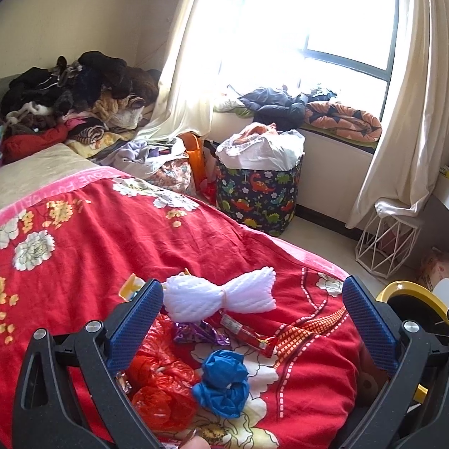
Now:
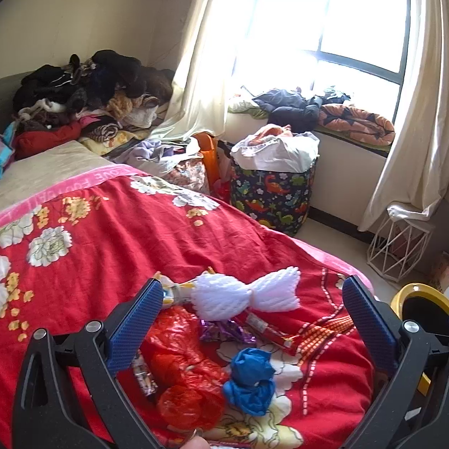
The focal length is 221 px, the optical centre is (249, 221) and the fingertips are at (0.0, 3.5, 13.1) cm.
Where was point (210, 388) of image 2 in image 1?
[179, 389]
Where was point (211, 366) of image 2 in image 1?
[181, 367]
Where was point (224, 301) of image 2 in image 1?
[194, 302]
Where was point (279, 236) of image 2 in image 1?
[257, 235]
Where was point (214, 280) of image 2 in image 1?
[183, 282]
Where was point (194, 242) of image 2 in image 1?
[172, 244]
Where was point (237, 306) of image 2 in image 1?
[209, 307]
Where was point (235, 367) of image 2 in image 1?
[206, 369]
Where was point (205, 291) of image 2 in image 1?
[175, 293]
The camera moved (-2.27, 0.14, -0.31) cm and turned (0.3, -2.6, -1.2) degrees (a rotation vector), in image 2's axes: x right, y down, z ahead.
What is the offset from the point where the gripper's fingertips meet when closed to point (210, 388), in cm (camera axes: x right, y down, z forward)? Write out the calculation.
In image 1: (179, 389)
Lens distortion: too large to triangulate
Depth by eye ~ 14.5 cm
Right of the camera ~ -3.3 cm
Down from the camera ~ 14.1 cm
From the fingertips = (right, down, depth) - fingertips = (-3.3, 14.1, 14.5) - (0.0, 3.5, 13.1) = (-3.3, 10.6, 1.4) cm
Between the fingers? no
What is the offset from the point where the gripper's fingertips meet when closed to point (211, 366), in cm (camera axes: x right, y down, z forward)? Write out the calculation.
In image 1: (181, 367)
Lens distortion: too large to triangulate
Depth by eye ~ 17.2 cm
Right of the camera ~ -3.6 cm
Down from the camera ~ 13.6 cm
From the fingertips = (right, down, depth) - fingertips = (-3.6, 13.6, 17.2) - (0.0, 3.5, 13.1) = (-3.6, 10.1, 4.1) cm
Between the fingers? no
